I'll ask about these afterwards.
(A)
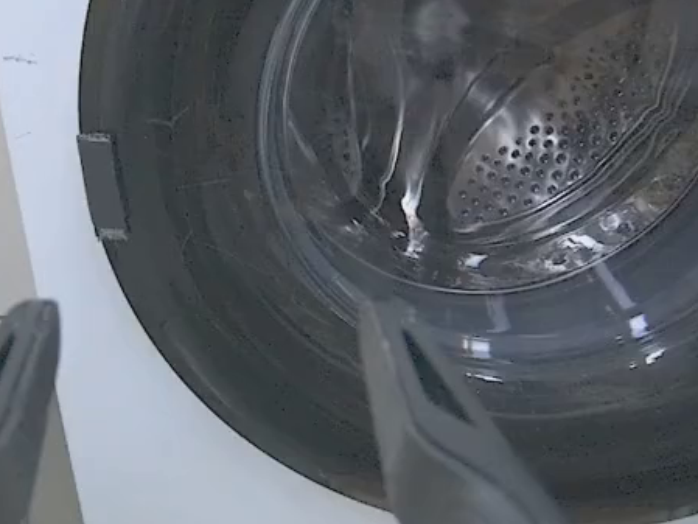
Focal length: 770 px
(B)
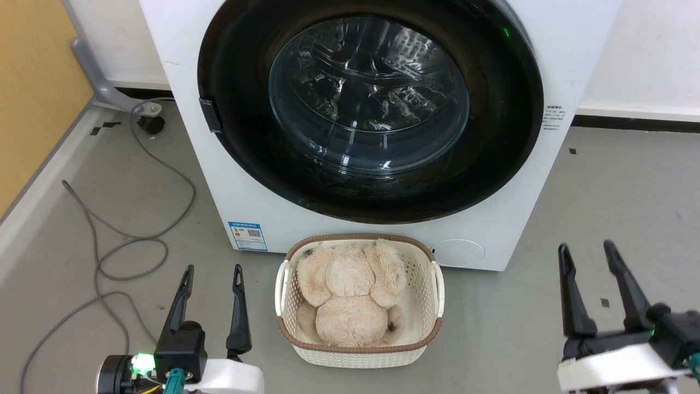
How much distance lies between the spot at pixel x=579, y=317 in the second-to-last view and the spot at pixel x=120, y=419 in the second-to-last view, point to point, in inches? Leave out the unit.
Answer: 12.4
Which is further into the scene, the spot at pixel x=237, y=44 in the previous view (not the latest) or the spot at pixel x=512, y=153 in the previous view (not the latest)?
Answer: spot at pixel x=512, y=153 in the previous view (not the latest)
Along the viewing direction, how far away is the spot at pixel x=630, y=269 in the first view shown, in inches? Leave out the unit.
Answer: 19.8
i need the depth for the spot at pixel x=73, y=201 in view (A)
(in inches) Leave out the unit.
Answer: 17.6
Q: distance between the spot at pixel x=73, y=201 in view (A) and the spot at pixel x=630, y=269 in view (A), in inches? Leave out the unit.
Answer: 13.6
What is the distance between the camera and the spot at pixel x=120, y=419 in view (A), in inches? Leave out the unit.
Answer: 20.4
